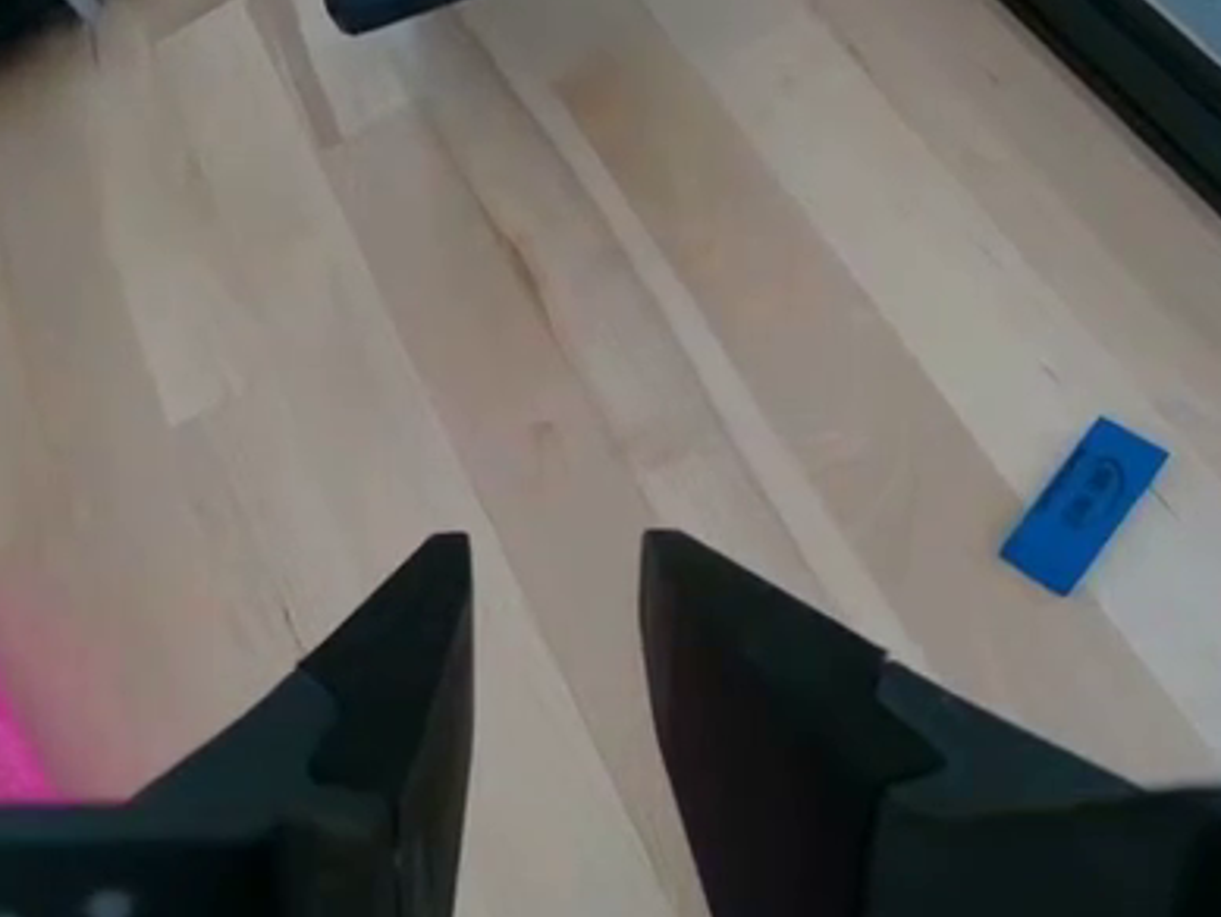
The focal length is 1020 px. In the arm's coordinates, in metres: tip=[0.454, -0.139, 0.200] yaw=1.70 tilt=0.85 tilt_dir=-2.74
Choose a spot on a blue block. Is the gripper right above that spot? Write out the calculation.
Blue block: at (1103, 482)
Where the gripper would land: (707, 779)
Gap right in the image ≈ 0.117 m
Gap up in the image ≈ 0.075 m
Image right, in the arm's axes = (cos(yaw), sin(yaw)) = (cos(1.70), sin(1.70)) = (-0.129, 0.992)
Image up, in the arm's axes = (-sin(yaw), cos(yaw)) = (-0.992, -0.129)
Move = gap right × image right + gap up × image up = 0.117 × (-0.129, 0.992) + 0.075 × (-0.992, -0.129) = (-0.089, 0.106) m
Target = tip + move = (0.454, -0.139) + (-0.089, 0.106) = (0.365, -0.033) m
Length of the move = √((-0.089)² + 0.106²) = 0.138 m
Lined up (within 0.02 m)? 0.138 ≥ 0.02, so no
